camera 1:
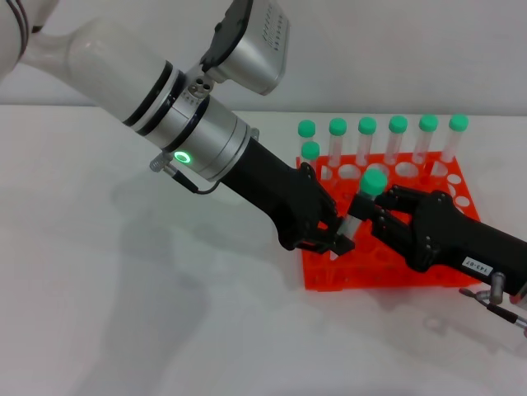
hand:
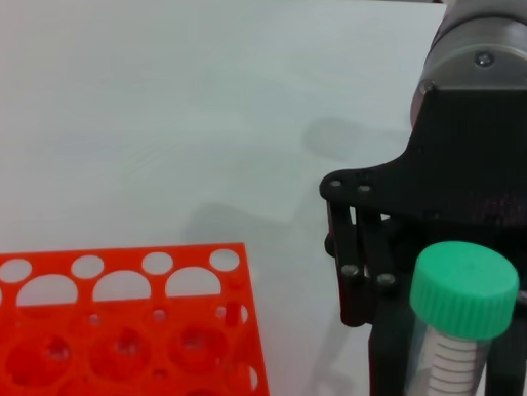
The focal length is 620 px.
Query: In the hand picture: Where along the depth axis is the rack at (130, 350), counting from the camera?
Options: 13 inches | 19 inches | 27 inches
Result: 13 inches
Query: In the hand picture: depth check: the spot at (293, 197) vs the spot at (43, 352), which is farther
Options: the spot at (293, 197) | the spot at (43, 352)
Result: the spot at (293, 197)
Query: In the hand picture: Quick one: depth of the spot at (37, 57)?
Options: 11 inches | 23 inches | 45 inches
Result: 23 inches
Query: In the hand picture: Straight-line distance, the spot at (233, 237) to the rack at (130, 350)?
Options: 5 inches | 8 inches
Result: 5 inches
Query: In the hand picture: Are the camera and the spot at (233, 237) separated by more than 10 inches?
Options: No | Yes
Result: Yes
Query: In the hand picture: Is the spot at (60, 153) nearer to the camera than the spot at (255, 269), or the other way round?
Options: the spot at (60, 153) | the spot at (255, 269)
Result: the spot at (255, 269)
